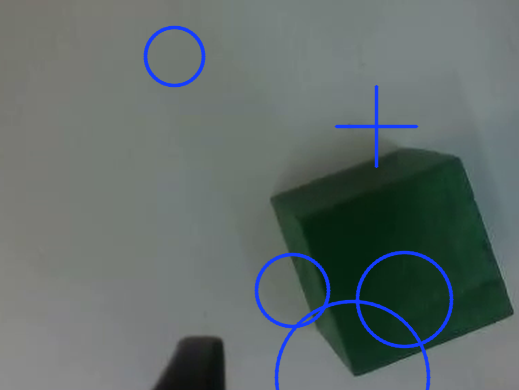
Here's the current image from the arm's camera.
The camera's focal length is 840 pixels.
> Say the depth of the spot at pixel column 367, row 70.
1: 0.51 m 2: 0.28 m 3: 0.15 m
2
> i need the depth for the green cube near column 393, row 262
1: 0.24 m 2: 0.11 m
1
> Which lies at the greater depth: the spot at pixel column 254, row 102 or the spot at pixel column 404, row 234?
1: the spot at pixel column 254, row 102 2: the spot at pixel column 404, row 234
1
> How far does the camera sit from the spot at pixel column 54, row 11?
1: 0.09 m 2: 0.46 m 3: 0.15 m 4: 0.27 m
4
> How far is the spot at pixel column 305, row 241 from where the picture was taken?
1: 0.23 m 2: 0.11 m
1
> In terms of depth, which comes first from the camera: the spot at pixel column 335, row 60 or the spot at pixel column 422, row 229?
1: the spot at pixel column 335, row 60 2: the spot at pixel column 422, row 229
2
